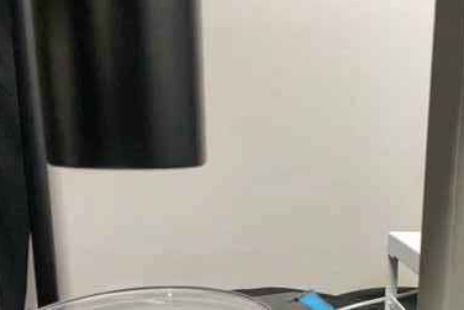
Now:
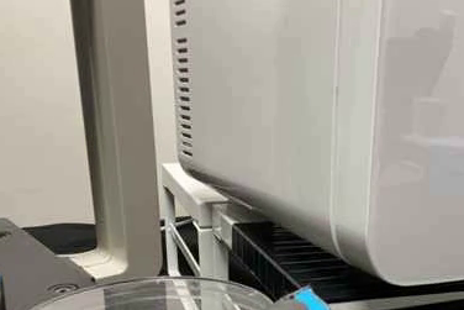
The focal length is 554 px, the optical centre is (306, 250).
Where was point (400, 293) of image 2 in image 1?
out of view
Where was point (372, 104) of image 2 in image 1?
out of view
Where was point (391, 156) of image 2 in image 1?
out of view
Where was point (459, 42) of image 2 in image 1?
out of view
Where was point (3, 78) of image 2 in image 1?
[235, 143]
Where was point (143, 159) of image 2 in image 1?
out of view
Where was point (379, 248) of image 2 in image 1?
out of view
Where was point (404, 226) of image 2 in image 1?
out of view
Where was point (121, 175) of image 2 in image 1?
out of view
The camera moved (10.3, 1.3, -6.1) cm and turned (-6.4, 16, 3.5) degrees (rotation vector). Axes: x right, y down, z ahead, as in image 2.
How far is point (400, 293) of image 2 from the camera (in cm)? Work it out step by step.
In image 1: out of view, so can't triangulate
Depth ≈ 32.9 cm
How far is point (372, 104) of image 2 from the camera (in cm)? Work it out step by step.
In image 1: out of view, so can't triangulate
Depth ≈ 25.7 cm
